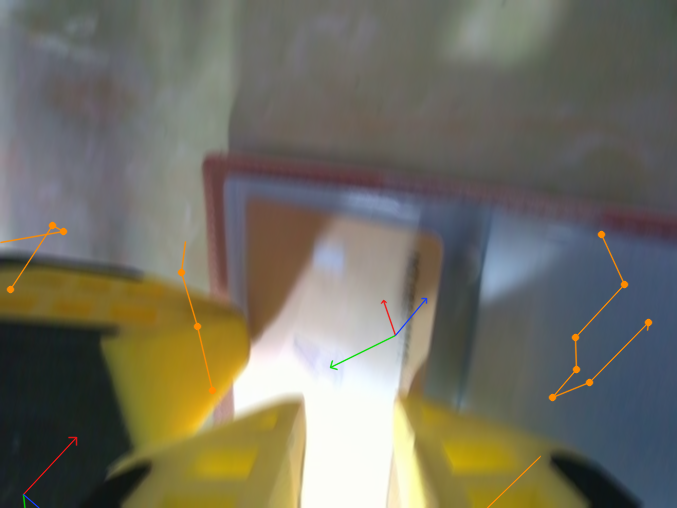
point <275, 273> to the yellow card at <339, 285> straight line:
0.022 m.
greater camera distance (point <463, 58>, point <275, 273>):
Point <275, 273>.
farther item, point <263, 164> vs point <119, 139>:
Point <119, 139>.
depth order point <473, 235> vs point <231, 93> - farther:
Point <231, 93>.
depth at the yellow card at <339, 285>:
0.097 m.
